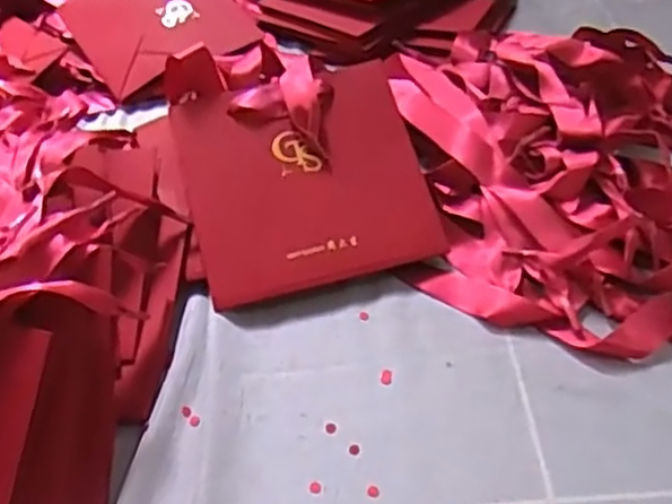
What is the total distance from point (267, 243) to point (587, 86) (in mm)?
268

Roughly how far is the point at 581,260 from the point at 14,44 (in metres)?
0.535

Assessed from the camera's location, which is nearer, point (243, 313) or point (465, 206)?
point (243, 313)

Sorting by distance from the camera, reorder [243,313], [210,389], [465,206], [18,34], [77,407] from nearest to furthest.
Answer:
[77,407]
[210,389]
[243,313]
[465,206]
[18,34]

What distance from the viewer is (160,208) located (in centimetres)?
46.2

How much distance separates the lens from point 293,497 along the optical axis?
13.87 inches

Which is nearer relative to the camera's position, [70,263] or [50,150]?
[70,263]

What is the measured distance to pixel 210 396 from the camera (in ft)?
1.289

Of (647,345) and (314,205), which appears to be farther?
(314,205)

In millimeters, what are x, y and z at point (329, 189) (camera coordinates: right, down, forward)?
(-4, -38, 466)

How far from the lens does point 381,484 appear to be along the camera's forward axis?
35.7cm

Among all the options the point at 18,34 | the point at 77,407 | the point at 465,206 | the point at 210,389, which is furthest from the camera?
the point at 18,34

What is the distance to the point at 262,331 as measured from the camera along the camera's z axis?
1.408 ft

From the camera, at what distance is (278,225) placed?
1.473 ft

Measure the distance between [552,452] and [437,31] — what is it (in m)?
0.425

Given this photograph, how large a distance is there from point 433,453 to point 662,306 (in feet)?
0.492

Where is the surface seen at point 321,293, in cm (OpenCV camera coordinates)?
(-0.9, 2.4, 45.1)

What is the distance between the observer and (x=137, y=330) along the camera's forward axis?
41.7 centimetres

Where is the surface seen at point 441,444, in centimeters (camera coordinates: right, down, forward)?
(5.0, 9.2, 37.2)

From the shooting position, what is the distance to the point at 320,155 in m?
0.473

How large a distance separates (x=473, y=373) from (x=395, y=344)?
4.4 centimetres

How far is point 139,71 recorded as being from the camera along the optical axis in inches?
25.57

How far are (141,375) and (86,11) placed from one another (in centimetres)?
43.5
